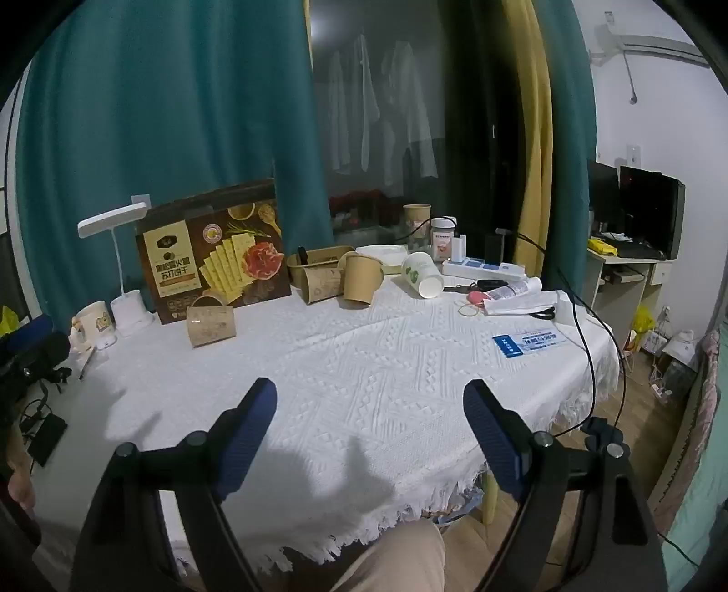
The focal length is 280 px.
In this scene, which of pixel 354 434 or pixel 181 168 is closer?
pixel 354 434

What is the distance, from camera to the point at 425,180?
128.4 centimetres

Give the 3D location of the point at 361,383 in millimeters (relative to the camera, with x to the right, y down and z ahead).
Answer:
(-9, 100, 342)

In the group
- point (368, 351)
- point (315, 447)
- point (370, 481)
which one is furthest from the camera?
point (368, 351)

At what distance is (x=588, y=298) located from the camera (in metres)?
0.904

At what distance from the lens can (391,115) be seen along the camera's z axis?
1.054 m

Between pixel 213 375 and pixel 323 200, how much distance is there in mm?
475

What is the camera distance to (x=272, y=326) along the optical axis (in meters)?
0.490

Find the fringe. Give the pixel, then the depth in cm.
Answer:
(364, 528), 21.1 cm

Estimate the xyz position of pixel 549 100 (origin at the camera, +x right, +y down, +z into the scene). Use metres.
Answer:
(0.651, -0.729, 0.635)

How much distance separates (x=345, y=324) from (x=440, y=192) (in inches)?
42.61

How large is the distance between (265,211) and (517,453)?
57.5cm

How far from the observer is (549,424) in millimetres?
307

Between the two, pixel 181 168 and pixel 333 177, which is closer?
pixel 181 168

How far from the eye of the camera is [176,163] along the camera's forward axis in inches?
19.06

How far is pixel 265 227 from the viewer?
536mm

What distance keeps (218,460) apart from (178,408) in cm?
33.5

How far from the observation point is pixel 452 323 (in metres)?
0.447
